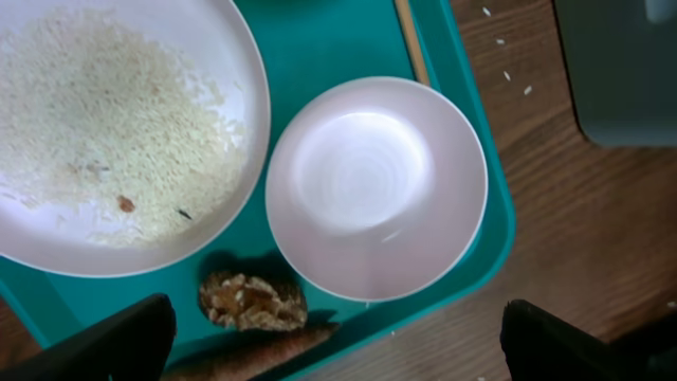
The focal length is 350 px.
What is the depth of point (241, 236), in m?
0.224
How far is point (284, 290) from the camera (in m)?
0.208
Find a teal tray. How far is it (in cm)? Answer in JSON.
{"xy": [330, 41], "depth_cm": 20.8}
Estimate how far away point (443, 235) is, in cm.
20.9
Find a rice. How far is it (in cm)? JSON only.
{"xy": [111, 133], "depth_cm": 18.9}
